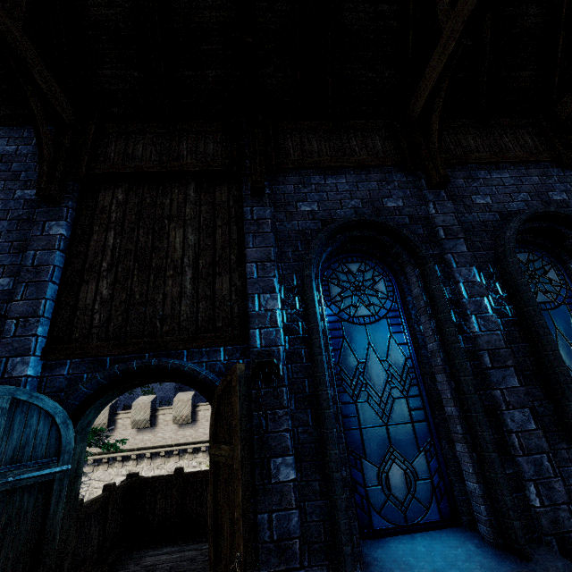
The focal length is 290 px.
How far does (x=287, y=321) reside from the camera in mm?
3838

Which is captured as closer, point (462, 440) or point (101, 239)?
point (462, 440)

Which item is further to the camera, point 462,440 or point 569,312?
point 569,312

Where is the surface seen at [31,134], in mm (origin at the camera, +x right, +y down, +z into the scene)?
(-4320, -2574, 4859)

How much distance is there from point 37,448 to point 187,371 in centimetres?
159

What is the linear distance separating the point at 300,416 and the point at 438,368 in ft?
6.22

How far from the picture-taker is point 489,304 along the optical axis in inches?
159

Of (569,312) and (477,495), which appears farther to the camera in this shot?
(569,312)

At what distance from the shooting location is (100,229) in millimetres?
4305

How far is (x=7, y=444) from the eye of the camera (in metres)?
2.77

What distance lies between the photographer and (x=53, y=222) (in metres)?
4.14

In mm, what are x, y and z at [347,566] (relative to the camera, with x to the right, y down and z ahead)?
(570, 2610, 2664)

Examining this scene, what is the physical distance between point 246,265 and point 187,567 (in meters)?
4.90

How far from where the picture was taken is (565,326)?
4473 mm

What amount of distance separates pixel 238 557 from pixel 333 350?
2.44 meters

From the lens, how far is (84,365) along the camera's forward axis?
3.57 meters

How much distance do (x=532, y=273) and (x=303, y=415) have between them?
453 cm

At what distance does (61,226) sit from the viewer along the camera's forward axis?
412 centimetres

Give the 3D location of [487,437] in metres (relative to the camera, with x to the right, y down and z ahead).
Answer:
(2.23, 1.67, 3.16)

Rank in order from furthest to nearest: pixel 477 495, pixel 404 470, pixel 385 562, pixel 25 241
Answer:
1. pixel 25 241
2. pixel 404 470
3. pixel 477 495
4. pixel 385 562

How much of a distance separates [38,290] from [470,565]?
227 inches

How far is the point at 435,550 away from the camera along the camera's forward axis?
3016 mm

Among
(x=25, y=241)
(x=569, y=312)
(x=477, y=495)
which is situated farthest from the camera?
(x=569, y=312)
